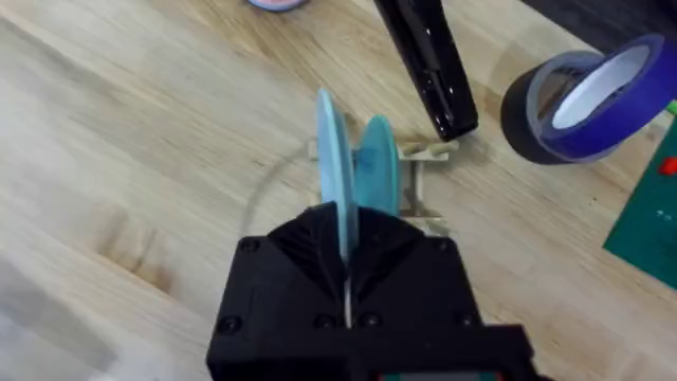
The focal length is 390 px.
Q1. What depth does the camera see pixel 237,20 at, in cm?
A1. about 35.6 cm

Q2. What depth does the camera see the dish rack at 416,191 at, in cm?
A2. about 35.6 cm

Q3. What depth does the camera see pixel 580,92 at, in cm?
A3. about 32.4 cm

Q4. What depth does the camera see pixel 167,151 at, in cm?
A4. about 35.4 cm

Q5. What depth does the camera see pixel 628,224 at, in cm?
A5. about 36.6 cm

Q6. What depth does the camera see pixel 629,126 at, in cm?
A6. about 24.8 cm

